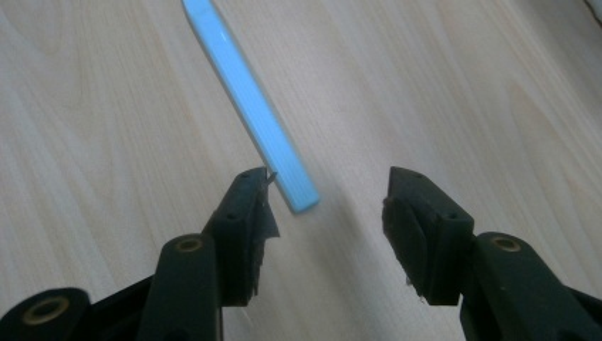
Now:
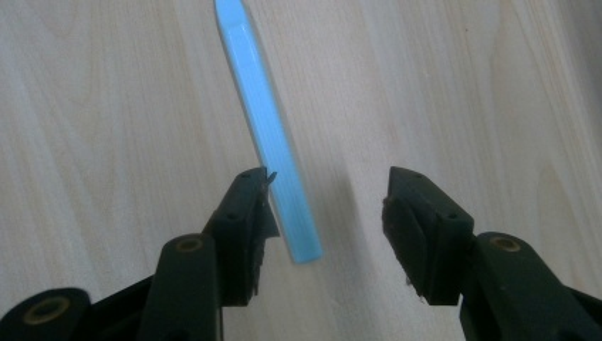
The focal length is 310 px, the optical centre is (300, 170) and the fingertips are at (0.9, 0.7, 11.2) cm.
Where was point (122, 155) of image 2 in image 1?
[119, 149]
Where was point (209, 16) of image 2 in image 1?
[179, 12]
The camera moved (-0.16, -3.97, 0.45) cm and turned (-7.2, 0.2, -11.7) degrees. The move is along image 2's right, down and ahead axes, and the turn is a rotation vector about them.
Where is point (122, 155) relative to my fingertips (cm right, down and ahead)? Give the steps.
In image 1: (119, 149)
Lens distortion: small
Corrected for the turn = (119, 149) rotated by (7.2, -0.2, 11.7) degrees = (125, 72)
Disparity in y = 72 − 155 = -83 px
Pixels from centre = 72 − 170 = -98 px
Depth = (focal length × move down − pixels from centre × move ahead) / disparity = (310 × (-3.97) − (-98) × 0.45) / (-83) = (-1230.7 − (-44.1)) / (-83) = -1186.6 / (-83) = 14.3 cm
Right of the camera = (x − centre x) × depth / focal length = (122 − 300) × 14.3 / 310 = -8.2 cm
Down from the camera = (y − centre y) × depth / focal length = (155 − 170) × 14.3 / 310 = -0.7 cm
From the fingertips = (right, down, depth) − fingertips = (-8.2, -0.7, 14.3) − (0.9, 0.7, 11.2) = (-9.1, -1.4, 3.1) cm
Between the fingers? no
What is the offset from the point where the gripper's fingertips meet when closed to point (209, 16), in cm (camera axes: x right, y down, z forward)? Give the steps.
In image 1: (179, 12)
Lens distortion: small
Corrected for the turn = (179, 12) rotated by (7.2, -0.2, 11.7) degrees = (209, -65)
Disparity in y = -65 − 16 = -81 px
Pixels from centre = -65 − 170 = -235 px
Depth = (focal length × move down − pixels from centre × move ahead) / disparity = (310 × (-3.97) − (-235) × 0.45) / (-81) = (-1230.7 − (-105.75)) / (-81) = -1124.95 / (-81) = 13.9 cm
Right of the camera = (x − centre x) × depth / focal length = (209 − 300) × 13.9 / 310 = -4.1 cm
Down from the camera = (y − centre y) × depth / focal length = (16 − 170) × 13.9 / 310 = -6.9 cm
From the fingertips = (right, down, depth) − fingertips = (-4.1, -6.9, 13.9) − (0.9, 0.7, 11.2) = (-5.0, -7.6, 2.7) cm
Between the fingers? no
